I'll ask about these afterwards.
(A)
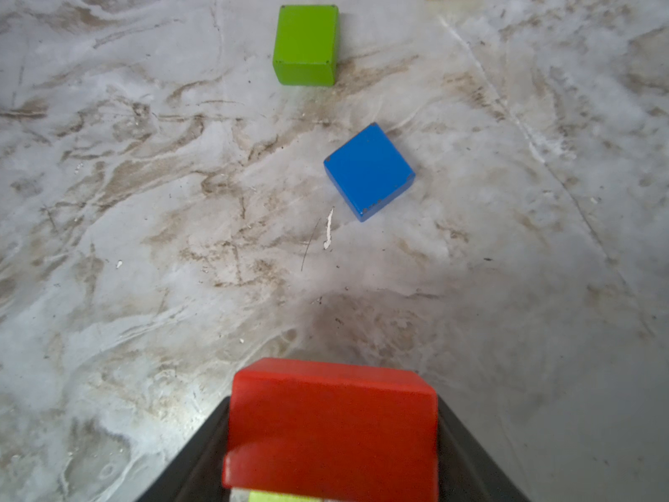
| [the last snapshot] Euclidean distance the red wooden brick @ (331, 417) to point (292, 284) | 7 cm. |
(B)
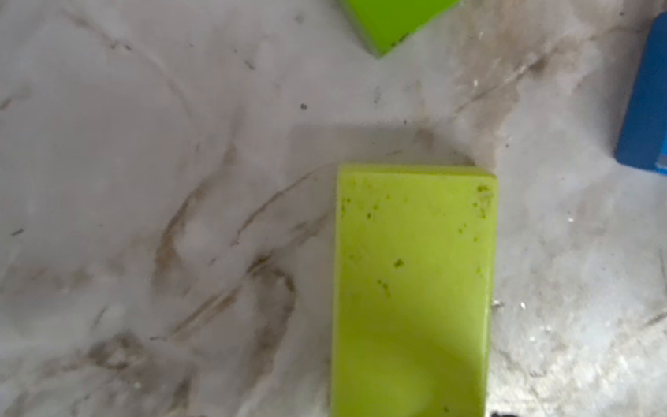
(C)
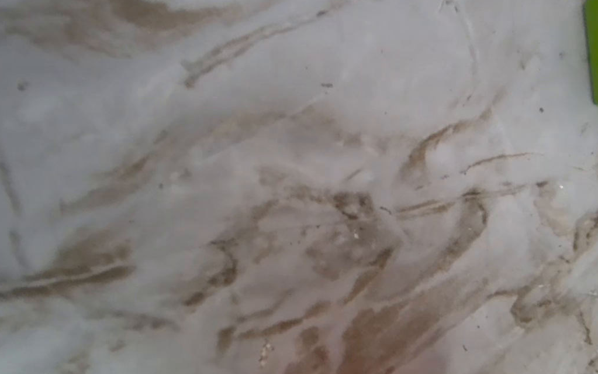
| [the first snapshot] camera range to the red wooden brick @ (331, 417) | 8 cm. |
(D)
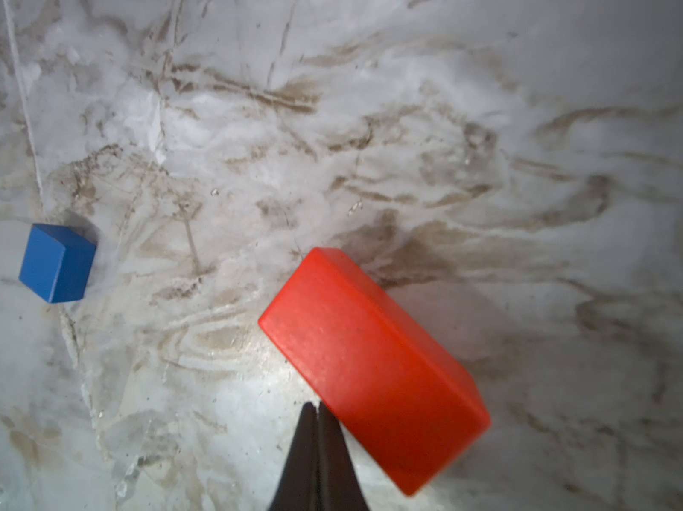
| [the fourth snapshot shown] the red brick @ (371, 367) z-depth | 8 cm. |
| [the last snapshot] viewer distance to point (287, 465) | 7 cm. |
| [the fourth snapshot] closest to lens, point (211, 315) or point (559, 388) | Point (559, 388). |
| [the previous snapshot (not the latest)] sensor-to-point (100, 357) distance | 11 cm. |
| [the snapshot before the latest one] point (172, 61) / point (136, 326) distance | 7 cm. |
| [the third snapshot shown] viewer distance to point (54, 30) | 12 cm. |
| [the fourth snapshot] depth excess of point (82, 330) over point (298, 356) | 6 cm. |
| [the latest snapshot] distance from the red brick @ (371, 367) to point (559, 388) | 6 cm. |
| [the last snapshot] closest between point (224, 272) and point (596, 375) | Point (596, 375). |
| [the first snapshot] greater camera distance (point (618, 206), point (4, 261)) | Point (4, 261). |
